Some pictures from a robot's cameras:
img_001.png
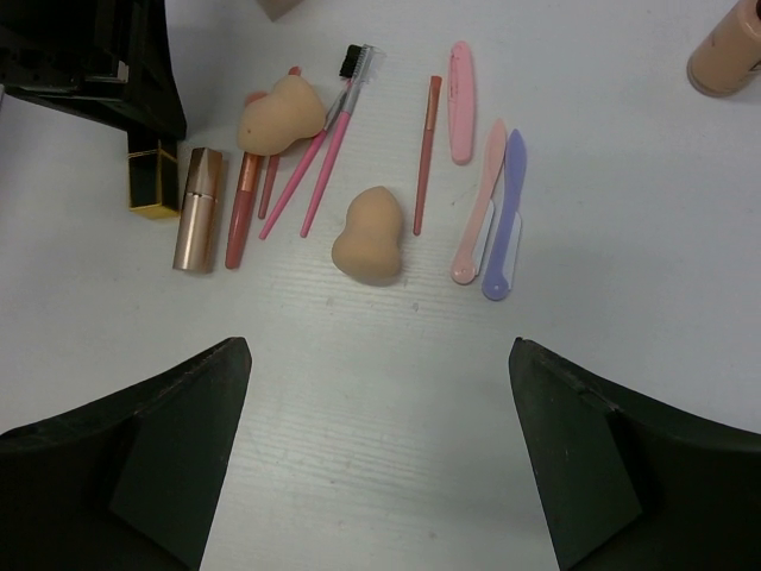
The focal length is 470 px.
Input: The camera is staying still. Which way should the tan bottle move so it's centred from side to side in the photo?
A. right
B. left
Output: B. left
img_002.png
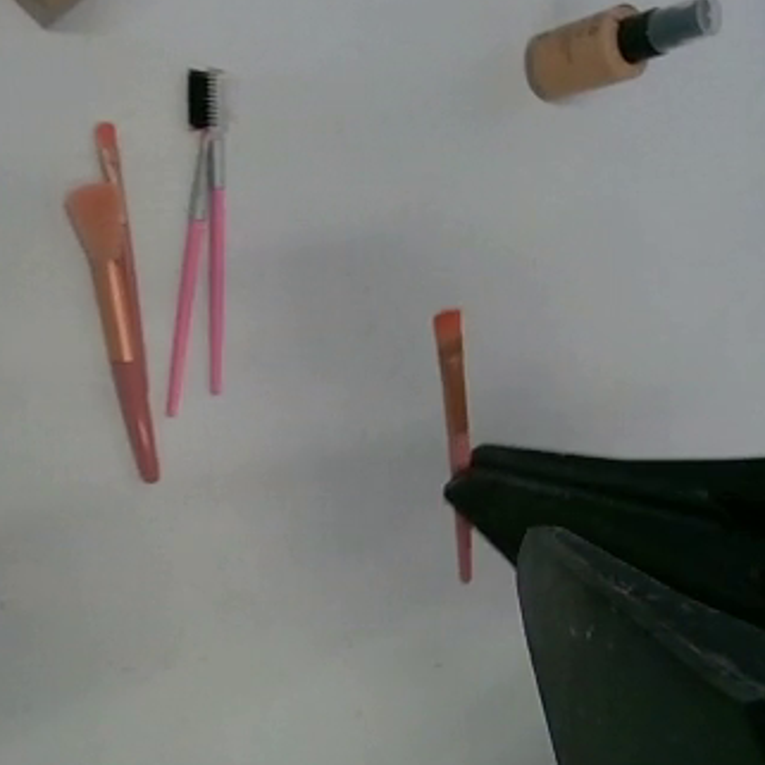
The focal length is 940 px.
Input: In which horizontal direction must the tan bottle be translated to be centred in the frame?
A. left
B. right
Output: A. left
